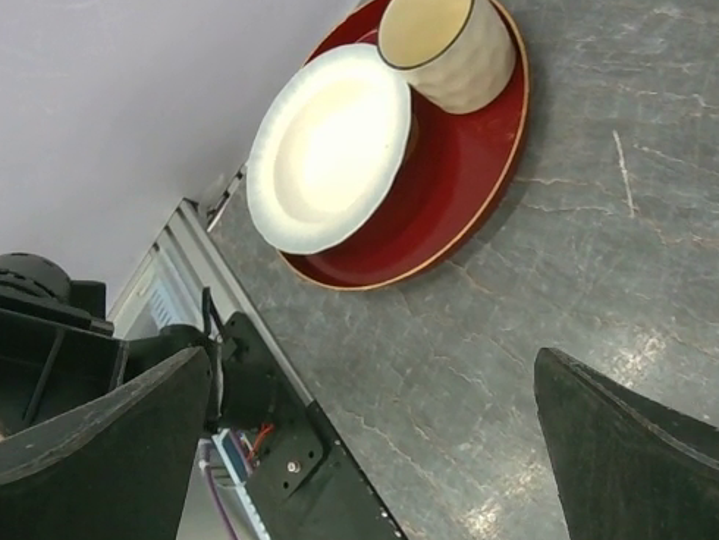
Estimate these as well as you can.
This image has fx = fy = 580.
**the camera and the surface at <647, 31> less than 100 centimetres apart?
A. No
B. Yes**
B.

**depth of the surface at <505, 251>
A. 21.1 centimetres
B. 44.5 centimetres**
B.

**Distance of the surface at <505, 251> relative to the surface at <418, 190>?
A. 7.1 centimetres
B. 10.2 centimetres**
B.

